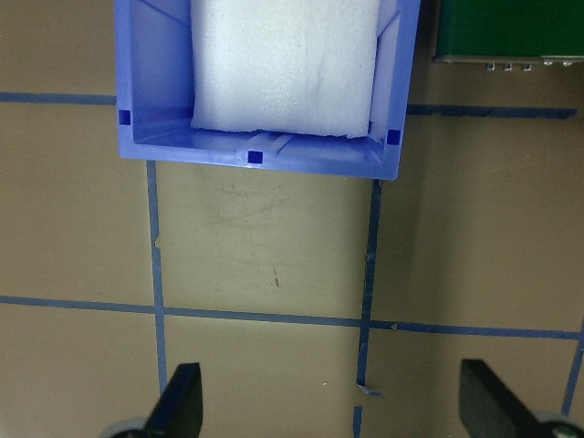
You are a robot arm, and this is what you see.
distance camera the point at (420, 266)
460mm
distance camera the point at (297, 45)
379mm
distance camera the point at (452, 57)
336mm
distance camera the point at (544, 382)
486mm
